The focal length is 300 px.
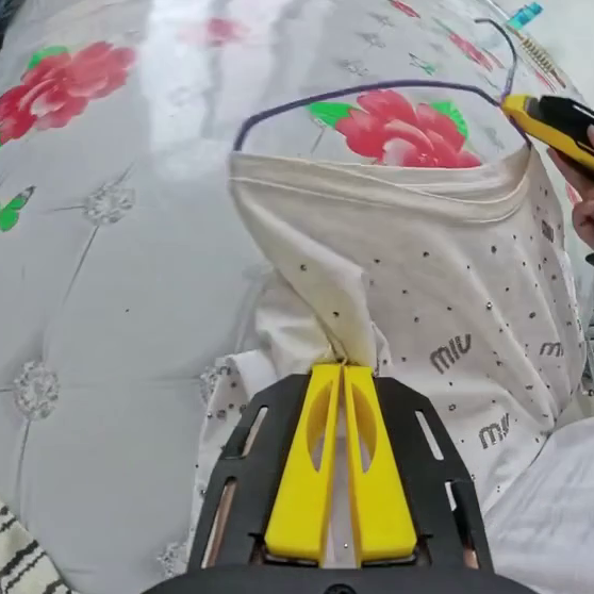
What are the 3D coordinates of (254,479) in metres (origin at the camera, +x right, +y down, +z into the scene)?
(-0.013, 0.046, 0.068)

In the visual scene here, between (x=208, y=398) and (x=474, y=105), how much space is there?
0.57 m

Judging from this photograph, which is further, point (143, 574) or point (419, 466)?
point (143, 574)

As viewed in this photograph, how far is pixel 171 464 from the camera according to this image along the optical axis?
0.16 meters

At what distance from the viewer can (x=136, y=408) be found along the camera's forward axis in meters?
0.16

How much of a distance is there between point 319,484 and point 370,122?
0.33m

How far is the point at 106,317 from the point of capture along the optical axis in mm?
173

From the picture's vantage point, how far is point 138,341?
0.17 metres

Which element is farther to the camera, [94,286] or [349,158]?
[349,158]

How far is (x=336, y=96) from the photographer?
0.29 meters

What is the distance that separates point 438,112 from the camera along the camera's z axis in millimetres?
348

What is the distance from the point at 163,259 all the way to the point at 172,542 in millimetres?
182

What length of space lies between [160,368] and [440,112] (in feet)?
1.45

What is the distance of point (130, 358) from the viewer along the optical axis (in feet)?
0.56

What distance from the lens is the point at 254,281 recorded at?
8.12 inches

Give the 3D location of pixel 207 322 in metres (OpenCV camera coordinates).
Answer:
(-0.057, 0.014, 0.189)

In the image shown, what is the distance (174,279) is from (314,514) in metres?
0.17

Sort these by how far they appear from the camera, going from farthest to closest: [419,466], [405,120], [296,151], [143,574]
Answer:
[405,120] → [296,151] → [143,574] → [419,466]

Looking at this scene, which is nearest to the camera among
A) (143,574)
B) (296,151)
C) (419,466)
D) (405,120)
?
(419,466)

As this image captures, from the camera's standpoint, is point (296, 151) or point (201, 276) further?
point (296, 151)

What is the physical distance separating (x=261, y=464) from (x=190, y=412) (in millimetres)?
117

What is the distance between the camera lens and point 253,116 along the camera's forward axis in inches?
9.62

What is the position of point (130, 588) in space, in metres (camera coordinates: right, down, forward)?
(-0.124, 0.177, 0.119)
